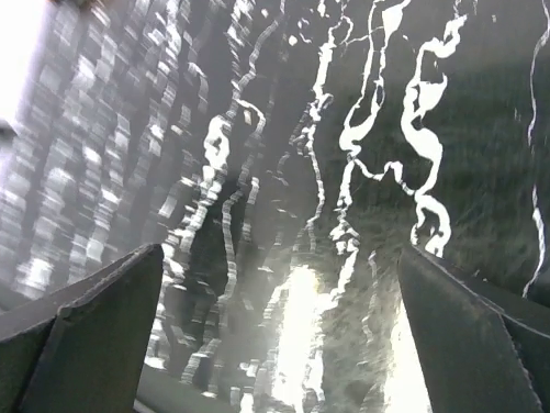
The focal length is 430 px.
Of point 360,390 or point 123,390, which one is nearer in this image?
point 123,390

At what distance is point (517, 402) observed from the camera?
7.6 centimetres

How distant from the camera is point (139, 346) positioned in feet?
0.42

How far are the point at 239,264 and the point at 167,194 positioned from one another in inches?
4.53

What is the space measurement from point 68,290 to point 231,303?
0.651 feet

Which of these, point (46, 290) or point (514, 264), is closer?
point (514, 264)

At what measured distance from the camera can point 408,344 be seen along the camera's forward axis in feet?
0.69

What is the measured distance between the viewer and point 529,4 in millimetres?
205

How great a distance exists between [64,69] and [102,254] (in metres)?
0.34

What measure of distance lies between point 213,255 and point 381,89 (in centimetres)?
16.6

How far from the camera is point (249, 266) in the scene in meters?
0.29

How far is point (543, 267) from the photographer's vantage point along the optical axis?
7.04 inches

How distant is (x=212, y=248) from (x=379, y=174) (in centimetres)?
14.1

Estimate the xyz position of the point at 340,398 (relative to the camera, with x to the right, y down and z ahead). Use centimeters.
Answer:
(3.5, 10.2, 22.8)

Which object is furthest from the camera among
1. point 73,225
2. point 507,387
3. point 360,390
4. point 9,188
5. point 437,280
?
point 9,188

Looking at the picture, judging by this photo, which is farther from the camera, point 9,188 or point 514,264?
point 9,188

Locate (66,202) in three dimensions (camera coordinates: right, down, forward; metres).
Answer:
(-0.247, -0.005, 0.512)

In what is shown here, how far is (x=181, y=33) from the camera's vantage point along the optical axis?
421 mm

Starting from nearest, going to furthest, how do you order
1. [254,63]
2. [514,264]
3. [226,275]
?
[514,264], [226,275], [254,63]

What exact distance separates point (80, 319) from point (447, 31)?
23.0 cm

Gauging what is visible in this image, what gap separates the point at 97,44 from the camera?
558mm

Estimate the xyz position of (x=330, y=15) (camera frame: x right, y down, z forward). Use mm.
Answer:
(39, -131, 293)

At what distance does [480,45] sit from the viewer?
0.715ft
